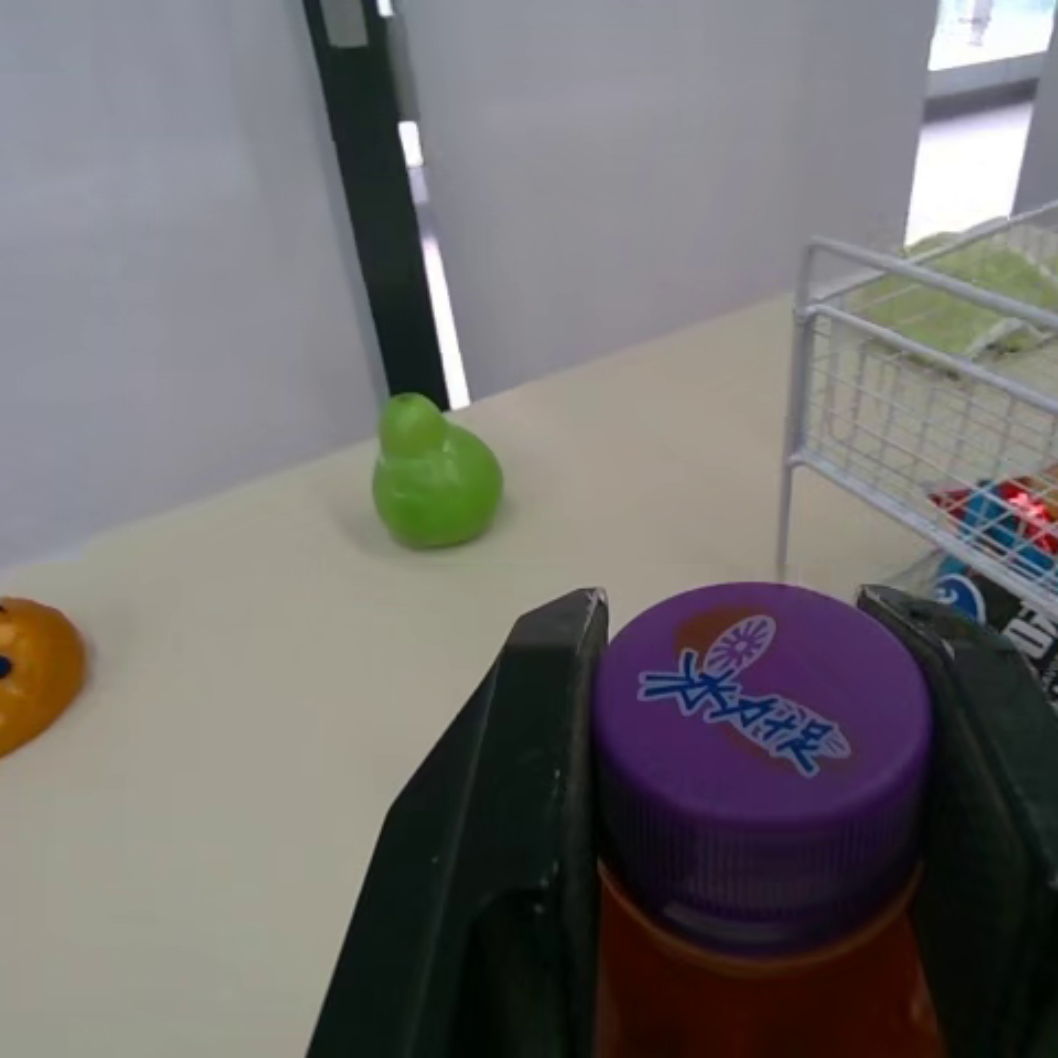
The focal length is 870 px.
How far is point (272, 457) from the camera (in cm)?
71.4
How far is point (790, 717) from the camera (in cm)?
7.3
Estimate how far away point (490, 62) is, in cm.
69.2
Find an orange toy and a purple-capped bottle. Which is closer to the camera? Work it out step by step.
Orange toy: at (16, 651), depth ≈ 39.0 cm
Purple-capped bottle: at (759, 721), depth ≈ 7.3 cm
Depths: 7.3 < 39.0
Closer: purple-capped bottle
